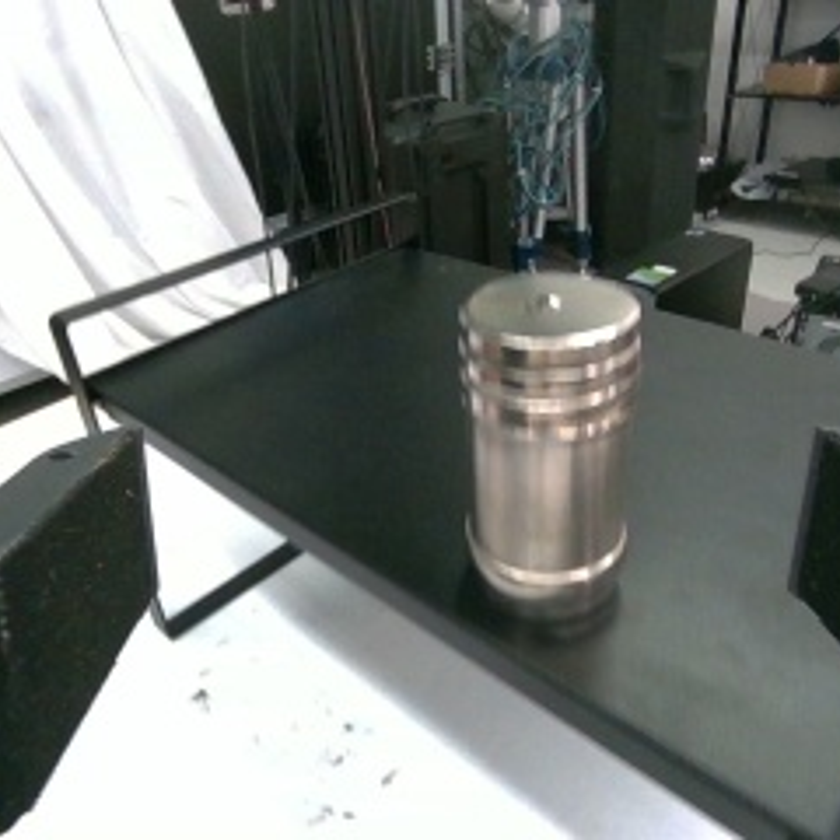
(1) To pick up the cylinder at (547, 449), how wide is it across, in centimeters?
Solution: 3.6 centimeters
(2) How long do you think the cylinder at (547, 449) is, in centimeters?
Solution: 8.9 centimeters
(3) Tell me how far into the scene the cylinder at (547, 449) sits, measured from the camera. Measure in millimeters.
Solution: 167 millimeters
